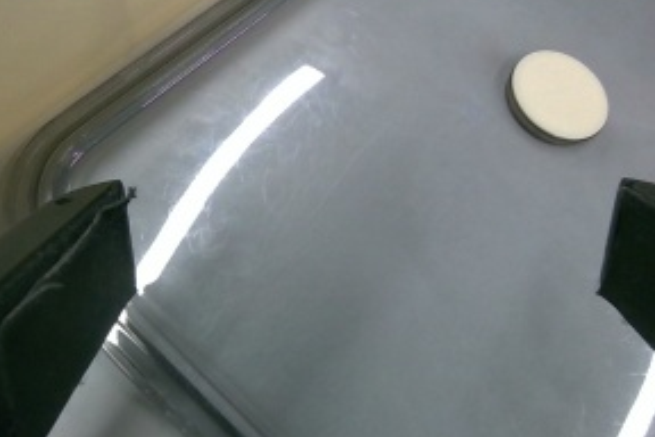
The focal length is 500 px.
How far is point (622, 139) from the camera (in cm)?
17.3
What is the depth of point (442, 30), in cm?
17.7
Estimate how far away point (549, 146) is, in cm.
16.6
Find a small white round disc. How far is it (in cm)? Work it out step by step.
Pixel: (558, 94)
Endpoints: (520, 61), (594, 135)
Size in the image = √((594 − 520)² + (135 − 61)²) = 105 px
Physical size ≈ 3.5 cm
Distance = focal length × physical size / size in the image = 500 × 3.5 / 105 = 16.7 cm
